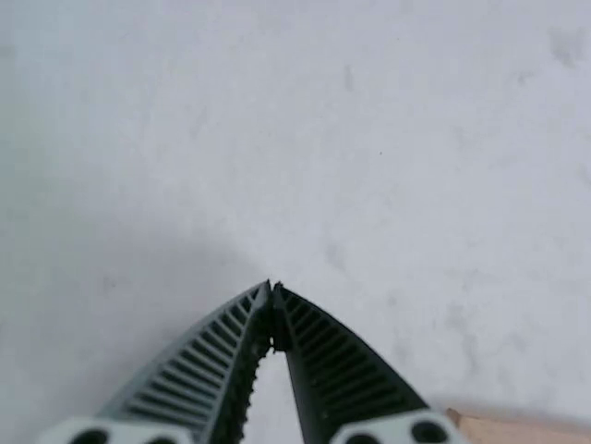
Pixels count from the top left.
What's the difference between how far the spot at (304, 18) is and how far the spot at (149, 382) is from the camera (mm)? Digits only. Answer: 76
In three-dimensional space, how far apart are the spot at (530, 14) and the spot at (149, 382) (mm)? Digits only. Answer: 202
how far away is the spot at (5, 364) from the camera in this shot
Answer in mm. Digits only. Answer: 127
How far off is the spot at (216, 72) from whoever took this picture (mm)? Digits only. Answer: 152
How much distance separates the camera from the spot at (530, 14) (mm)? Digits only. Answer: 179
